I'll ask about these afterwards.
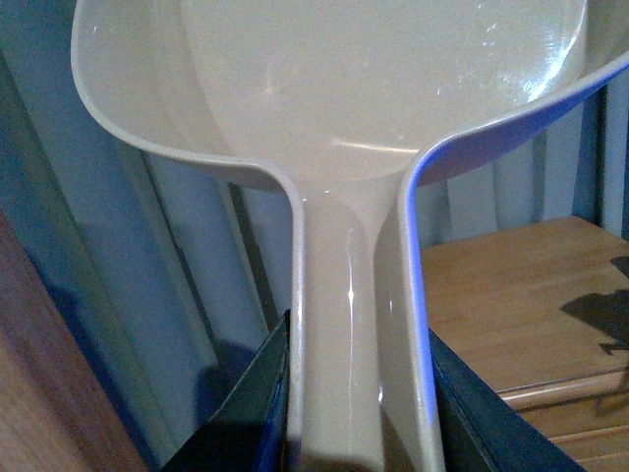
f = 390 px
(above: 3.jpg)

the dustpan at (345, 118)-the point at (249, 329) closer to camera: dustpan at (345, 118)
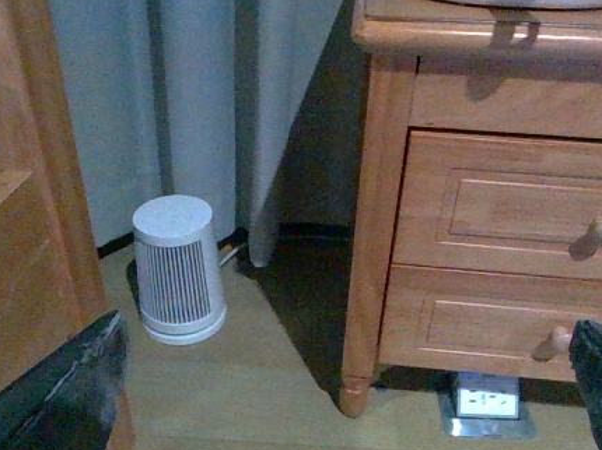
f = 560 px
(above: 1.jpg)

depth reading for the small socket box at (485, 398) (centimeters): 69.7
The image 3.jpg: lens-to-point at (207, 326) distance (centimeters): 79.3
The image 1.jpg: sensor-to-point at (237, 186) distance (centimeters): 85.5
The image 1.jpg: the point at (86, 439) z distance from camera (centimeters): 8.2
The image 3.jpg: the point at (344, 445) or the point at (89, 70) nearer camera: point at (344, 445)
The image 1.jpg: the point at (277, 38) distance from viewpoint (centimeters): 71.5
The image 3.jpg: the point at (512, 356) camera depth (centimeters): 48.4
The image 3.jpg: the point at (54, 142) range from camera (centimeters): 60.5
